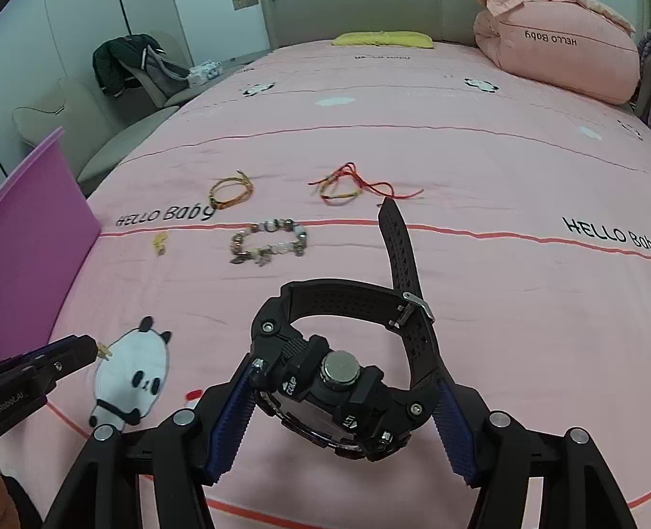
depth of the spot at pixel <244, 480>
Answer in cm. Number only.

14

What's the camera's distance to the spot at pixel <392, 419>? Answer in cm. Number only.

9

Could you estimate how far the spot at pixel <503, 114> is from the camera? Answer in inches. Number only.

17

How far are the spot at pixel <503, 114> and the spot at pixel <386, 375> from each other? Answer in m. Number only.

0.55

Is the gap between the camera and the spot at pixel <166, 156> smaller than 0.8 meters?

Yes.

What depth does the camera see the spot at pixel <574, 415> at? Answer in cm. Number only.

12

